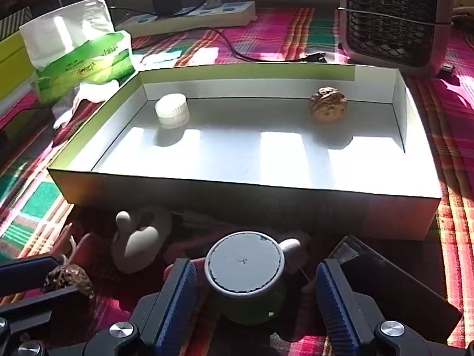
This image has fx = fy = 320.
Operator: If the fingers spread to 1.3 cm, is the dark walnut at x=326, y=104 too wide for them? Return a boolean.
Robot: True
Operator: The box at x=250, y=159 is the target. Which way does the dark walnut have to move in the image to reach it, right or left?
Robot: left
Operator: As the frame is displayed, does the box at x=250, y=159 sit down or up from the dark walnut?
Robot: down
